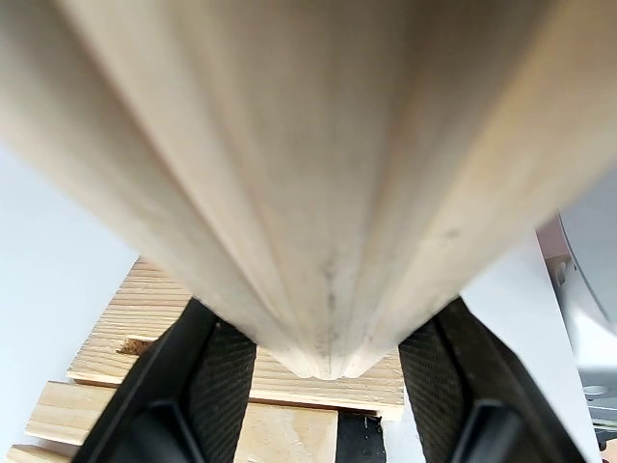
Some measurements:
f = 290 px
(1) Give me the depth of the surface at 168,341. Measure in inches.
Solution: 2.4 inches
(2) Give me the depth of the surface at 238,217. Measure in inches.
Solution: 1.8 inches
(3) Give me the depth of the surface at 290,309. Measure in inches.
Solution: 2.4 inches
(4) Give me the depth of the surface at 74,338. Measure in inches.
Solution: 10.4 inches
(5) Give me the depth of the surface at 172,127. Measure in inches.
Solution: 1.4 inches
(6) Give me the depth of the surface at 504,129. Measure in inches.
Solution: 1.4 inches
